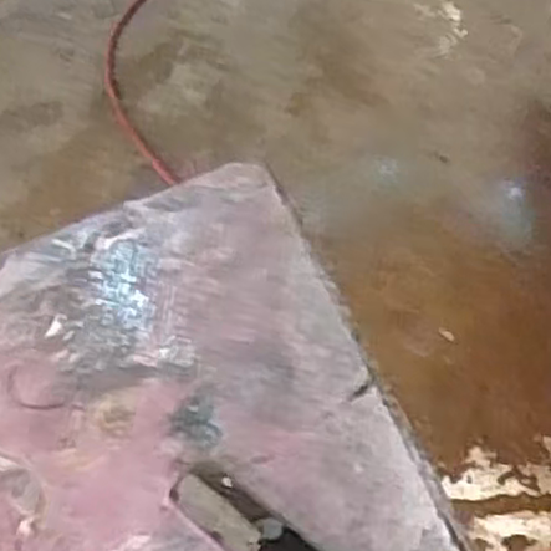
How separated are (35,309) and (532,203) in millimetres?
1074

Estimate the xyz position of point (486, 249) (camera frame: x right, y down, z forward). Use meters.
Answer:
(0.368, -0.046, 1.550)

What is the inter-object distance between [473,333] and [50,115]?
36.78 inches

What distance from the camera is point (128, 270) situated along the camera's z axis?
2.469ft

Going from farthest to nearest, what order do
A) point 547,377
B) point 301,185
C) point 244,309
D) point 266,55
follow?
point 266,55, point 301,185, point 547,377, point 244,309

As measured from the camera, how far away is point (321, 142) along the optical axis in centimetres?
171.2

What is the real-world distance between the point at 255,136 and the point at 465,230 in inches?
17.94

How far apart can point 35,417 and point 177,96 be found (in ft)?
3.872

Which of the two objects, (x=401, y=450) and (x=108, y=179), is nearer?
(x=401, y=450)

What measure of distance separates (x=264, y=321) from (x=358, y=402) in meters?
0.102

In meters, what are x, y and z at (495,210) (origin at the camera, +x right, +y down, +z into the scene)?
(0.395, -0.116, 1.593)

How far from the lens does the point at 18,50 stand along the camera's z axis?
1882 millimetres

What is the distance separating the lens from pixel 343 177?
5.450ft

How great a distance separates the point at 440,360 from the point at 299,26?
2.697 ft

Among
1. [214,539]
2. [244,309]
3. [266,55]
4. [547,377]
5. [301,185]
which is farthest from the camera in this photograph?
[266,55]

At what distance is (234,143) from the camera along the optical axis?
1.751 metres

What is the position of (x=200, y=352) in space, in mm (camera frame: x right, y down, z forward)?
(-57, 58, 701)

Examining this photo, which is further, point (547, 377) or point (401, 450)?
point (547, 377)

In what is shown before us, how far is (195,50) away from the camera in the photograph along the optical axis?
6.226 feet

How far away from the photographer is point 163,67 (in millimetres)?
1889

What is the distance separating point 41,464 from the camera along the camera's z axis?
67.5 centimetres

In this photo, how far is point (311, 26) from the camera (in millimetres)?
1870
